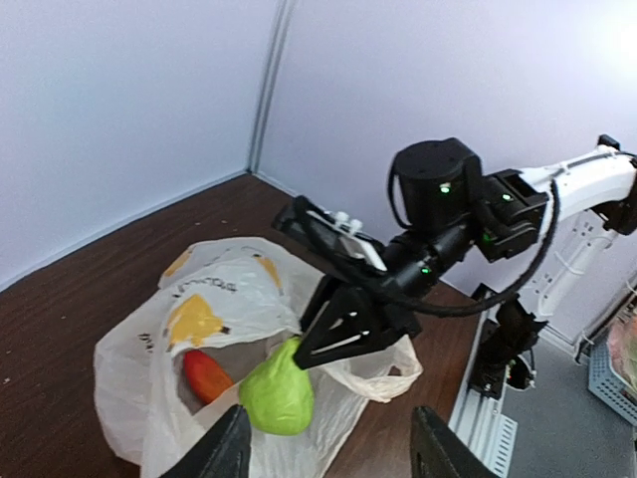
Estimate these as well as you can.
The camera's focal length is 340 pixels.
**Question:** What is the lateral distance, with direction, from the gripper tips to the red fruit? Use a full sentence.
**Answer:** The TCP must translate sideways to align with the red fruit, by 15.0 cm left.

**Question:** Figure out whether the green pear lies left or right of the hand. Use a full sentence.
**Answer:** From the hand's current position, the green pear is to the left.

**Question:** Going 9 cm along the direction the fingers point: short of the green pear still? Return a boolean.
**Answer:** True

